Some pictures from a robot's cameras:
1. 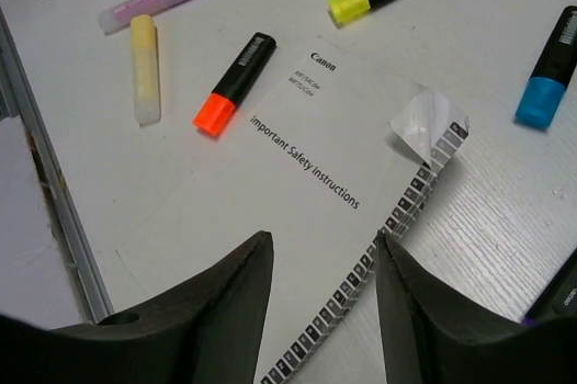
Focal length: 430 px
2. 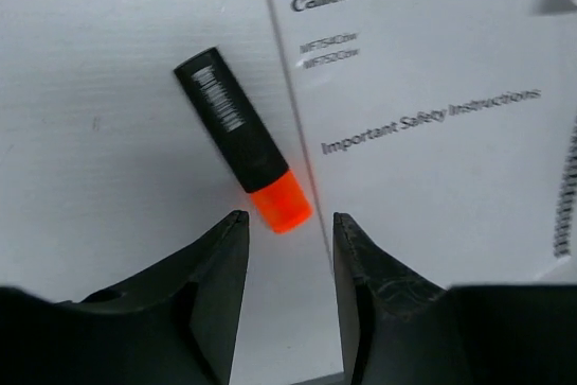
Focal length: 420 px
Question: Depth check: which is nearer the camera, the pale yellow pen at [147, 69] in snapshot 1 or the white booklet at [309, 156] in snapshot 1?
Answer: the white booklet

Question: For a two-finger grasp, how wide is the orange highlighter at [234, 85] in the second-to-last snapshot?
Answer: 27 mm

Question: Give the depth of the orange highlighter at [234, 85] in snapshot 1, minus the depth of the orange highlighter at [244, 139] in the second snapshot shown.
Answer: 169 mm

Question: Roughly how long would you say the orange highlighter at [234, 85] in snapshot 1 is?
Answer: 107 mm

